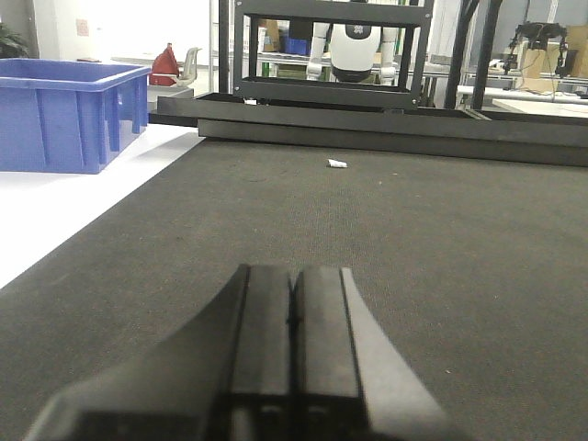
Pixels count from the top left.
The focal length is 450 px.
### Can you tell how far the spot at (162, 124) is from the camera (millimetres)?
~1269mm.

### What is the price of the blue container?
The photo cannot show that.

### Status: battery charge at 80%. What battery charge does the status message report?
80%.

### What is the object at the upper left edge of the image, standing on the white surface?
A blue plastic bin.

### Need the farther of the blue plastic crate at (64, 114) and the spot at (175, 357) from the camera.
The blue plastic crate at (64, 114).

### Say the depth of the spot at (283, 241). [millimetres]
~507mm.

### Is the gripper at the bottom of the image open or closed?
The gripper is closed.

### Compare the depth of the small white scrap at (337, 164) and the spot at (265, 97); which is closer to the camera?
The small white scrap at (337, 164).

